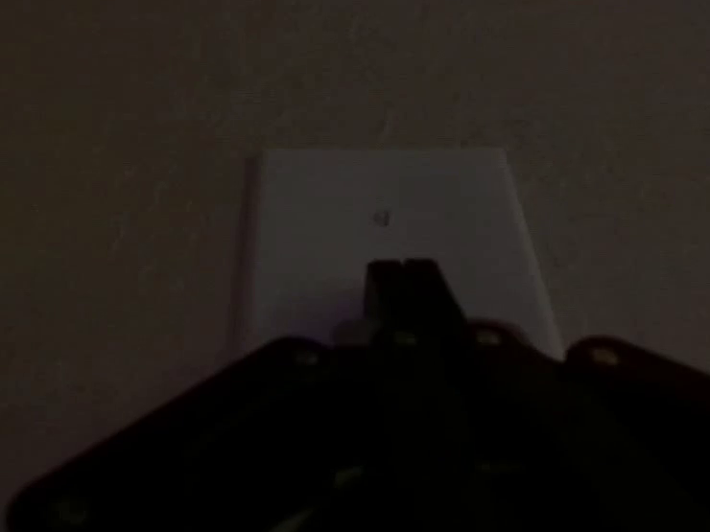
1. how far apart point (x=672, y=203) and the switch at (x=387, y=242)
Report lengths in metres.
0.085 m
2. Can you see whether point (x=359, y=13) or the switch at (x=387, y=242) is farther from the camera?
That's point (x=359, y=13).
3. Is point (x=56, y=461) more in the foreground than point (x=348, y=51)? Return a boolean.
True
4. Tell me if point (x=586, y=10) is beyond 0.1 m from the camera. Return a boolean.
True
5. Is point (x=293, y=0) in excess of 0.2 m from the lens? Return a boolean.
True
6. please estimate depth for point (x=672, y=203)
Report lengths in metres.
0.217 m, roughly.
7. So how far is point (x=56, y=461) from point (x=58, y=333) (metres)?
Roughly 0.036 m in a straight line.
8. Depth estimate for point (x=58, y=333), please. Report lengths in metres.
Approximately 0.178 m.
